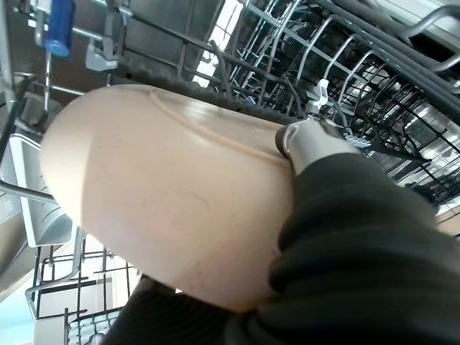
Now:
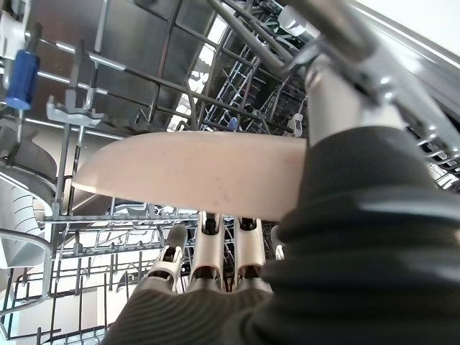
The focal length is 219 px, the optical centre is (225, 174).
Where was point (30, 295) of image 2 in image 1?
[56, 276]
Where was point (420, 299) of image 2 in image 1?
on the gripper
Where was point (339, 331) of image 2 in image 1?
on the gripper
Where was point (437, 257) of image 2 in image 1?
on the gripper
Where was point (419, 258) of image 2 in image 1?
on the gripper
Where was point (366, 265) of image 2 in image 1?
on the gripper
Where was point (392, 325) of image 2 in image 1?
on the gripper
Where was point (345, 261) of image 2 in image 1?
on the gripper
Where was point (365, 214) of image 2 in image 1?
on the gripper
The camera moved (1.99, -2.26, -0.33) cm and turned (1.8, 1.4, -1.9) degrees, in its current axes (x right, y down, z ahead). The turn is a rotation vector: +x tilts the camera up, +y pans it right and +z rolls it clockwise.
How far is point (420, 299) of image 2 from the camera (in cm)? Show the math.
Match in image 1: it moves with the camera, so can't triangulate
Estimated depth ~ 4.1 cm
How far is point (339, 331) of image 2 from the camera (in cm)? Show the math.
Match in image 1: it moves with the camera, so can't triangulate
Estimated depth ~ 4.3 cm
